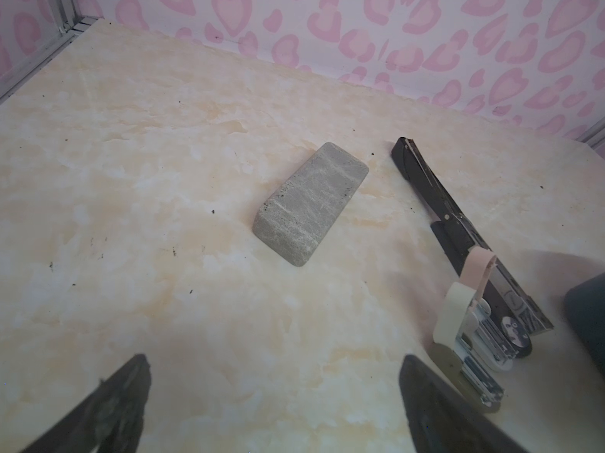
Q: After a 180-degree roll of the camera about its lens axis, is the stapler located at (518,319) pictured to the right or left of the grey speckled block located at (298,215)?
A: left
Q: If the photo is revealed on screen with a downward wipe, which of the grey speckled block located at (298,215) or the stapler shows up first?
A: the grey speckled block
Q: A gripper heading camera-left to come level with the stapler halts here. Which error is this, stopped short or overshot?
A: overshot
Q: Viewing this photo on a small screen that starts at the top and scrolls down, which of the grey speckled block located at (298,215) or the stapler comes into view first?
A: the grey speckled block
